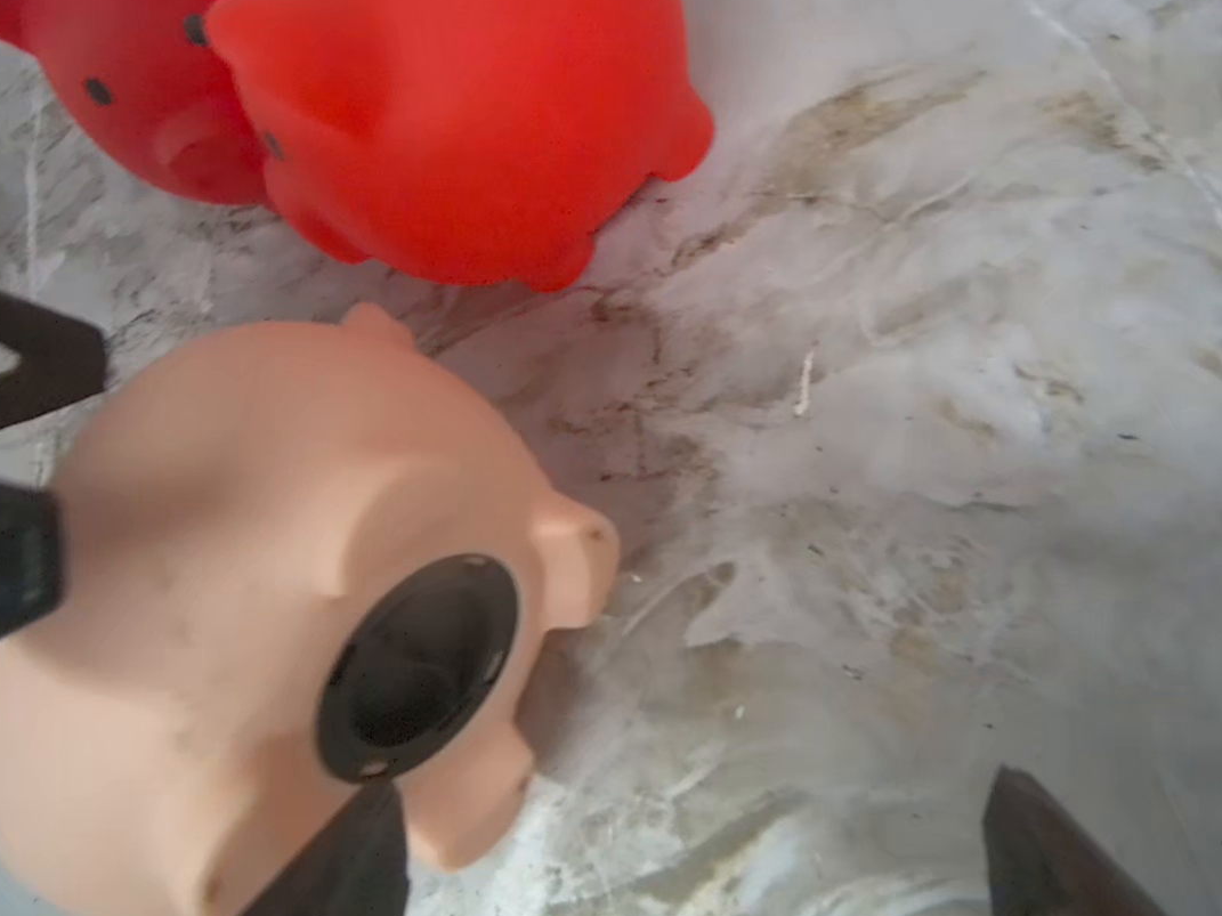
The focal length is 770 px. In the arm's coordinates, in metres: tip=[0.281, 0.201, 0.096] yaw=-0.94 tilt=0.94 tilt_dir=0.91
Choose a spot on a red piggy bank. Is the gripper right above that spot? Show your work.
Red piggy bank: at (443, 25)
Where the gripper would land: (839, 791)
Error right in the image ≈ -0.056 m
Error up in the image ≈ 0.137 m
Image right, in the arm's axes = (cos(yaw), sin(yaw)) = (cos(-0.94), sin(-0.94)) = (0.590, -0.808)
Image up, in the arm's axes = (-sin(yaw), cos(yaw)) = (0.808, 0.590)
Move = error right × image right + error up × image up = -0.056 × (0.590, -0.808) + 0.137 × (0.808, 0.590) = (0.078, 0.126) m
Target = tip + move = (0.281, 0.201) + (0.078, 0.126) = (0.359, 0.327) m
Length of the move = √(0.078² + 0.126²) = 0.148 m
Lined up (within 0.02 m)? 0.148 ≥ 0.02, so no
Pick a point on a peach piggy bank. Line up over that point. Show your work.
Peach piggy bank: at (329, 548)
Where the gripper would land: (839, 791)
Error right in the image ≈ -0.058 m
Error up in the image ≈ 0.034 m
Image right, in the arm's axes = (cos(yaw), sin(yaw)) = (cos(-0.94), sin(-0.94)) = (0.590, -0.808)
Image up, in the arm's axes = (-sin(yaw), cos(yaw)) = (0.808, 0.590)
Move = error right × image right + error up × image up = -0.058 × (0.590, -0.808) + 0.034 × (0.808, 0.590) = (-0.007, 0.067) m
Target = tip + move = (0.281, 0.201) + (-0.007, 0.067) = (0.274, 0.268) m
Length of the move = √((-0.007)² + 0.067²) = 0.067 m
Lined up before the move (within 0.02 m)? 0.067 ≥ 0.02, so no
